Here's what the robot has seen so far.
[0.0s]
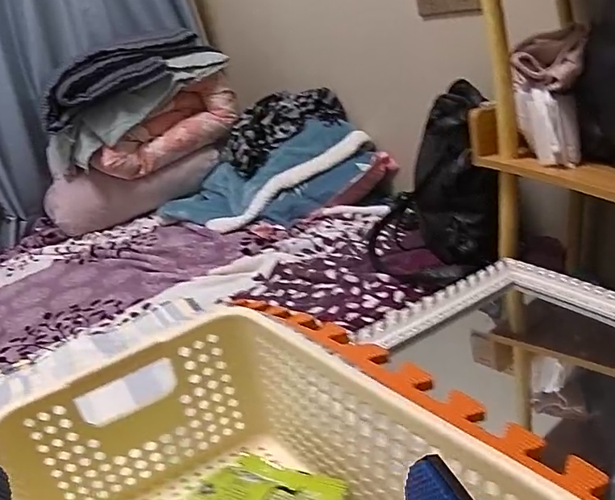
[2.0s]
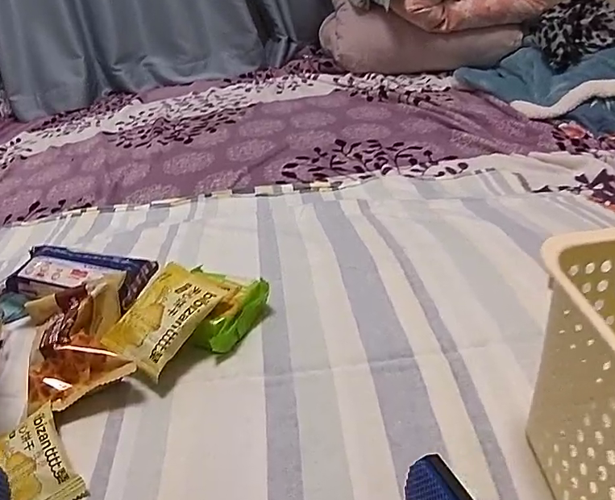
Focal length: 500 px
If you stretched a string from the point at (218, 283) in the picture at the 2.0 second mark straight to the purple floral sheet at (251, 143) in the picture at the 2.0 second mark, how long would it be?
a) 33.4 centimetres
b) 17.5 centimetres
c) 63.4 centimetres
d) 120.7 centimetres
c) 63.4 centimetres
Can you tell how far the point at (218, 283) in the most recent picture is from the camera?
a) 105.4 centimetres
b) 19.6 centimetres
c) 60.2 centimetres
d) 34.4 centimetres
d) 34.4 centimetres
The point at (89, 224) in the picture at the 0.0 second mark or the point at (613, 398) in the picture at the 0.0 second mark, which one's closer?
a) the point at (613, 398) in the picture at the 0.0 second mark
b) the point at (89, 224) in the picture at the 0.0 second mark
a) the point at (613, 398) in the picture at the 0.0 second mark
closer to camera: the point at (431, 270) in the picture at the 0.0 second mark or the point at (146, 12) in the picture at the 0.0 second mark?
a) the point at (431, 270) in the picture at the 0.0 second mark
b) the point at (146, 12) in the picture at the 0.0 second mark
a) the point at (431, 270) in the picture at the 0.0 second mark
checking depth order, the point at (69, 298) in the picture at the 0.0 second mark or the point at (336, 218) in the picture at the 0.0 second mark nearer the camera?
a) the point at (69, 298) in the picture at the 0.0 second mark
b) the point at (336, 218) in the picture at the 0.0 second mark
a) the point at (69, 298) in the picture at the 0.0 second mark
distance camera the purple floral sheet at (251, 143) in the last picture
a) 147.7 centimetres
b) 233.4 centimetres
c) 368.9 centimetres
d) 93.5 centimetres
d) 93.5 centimetres
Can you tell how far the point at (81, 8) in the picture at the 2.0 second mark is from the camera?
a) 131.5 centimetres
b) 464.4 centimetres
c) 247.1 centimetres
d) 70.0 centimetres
a) 131.5 centimetres
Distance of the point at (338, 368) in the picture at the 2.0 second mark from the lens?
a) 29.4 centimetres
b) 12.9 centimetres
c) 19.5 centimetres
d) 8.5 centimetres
a) 29.4 centimetres
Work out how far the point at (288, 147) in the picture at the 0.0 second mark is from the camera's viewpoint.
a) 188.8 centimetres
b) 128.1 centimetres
b) 128.1 centimetres
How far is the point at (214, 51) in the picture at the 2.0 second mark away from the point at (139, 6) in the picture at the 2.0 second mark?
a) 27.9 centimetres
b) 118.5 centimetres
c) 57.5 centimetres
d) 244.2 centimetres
a) 27.9 centimetres
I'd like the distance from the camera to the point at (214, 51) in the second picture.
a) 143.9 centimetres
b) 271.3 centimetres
a) 143.9 centimetres
